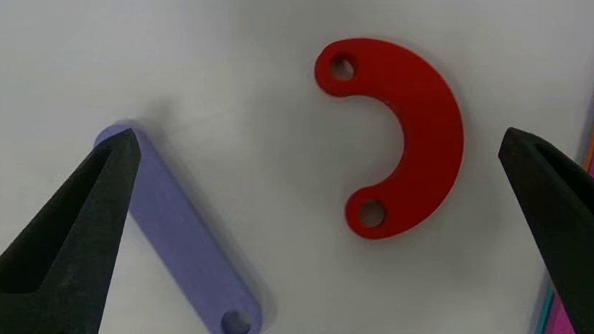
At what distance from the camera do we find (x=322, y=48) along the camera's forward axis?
16.5cm

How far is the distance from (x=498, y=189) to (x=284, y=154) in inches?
2.97

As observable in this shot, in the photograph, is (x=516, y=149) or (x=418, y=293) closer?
(x=516, y=149)

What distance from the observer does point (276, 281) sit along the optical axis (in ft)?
0.529

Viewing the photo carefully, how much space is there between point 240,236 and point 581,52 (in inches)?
5.37

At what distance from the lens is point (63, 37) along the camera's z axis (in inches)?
6.59

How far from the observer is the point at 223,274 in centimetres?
15.4

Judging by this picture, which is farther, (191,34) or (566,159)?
(191,34)

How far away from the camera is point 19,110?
0.166 metres

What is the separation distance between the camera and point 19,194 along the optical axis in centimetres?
16.5

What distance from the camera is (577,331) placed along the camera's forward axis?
91 millimetres

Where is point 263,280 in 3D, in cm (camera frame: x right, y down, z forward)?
(-1.2, 3.9, 16.1)

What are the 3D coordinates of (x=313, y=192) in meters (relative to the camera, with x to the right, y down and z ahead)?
(0.006, 0.009, 0.163)

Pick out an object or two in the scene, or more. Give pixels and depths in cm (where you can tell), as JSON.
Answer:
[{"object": "red half-ring", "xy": [434, 131]}, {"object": "purple strip", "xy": [186, 246], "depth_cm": 15.5}]

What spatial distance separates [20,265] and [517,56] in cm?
16.2

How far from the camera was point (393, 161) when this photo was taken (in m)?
0.163

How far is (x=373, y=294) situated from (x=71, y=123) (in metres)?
0.123
